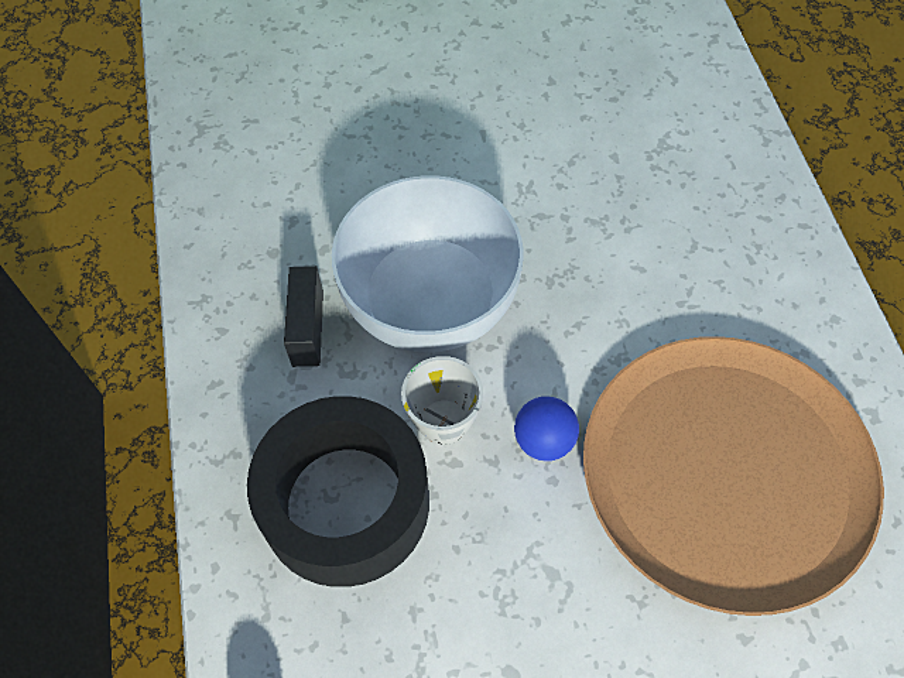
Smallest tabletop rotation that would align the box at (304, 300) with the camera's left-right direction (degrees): 88 deg
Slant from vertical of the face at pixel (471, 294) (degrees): 90 deg
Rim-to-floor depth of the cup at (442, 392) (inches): 1.7 in
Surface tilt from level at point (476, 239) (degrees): 55 deg
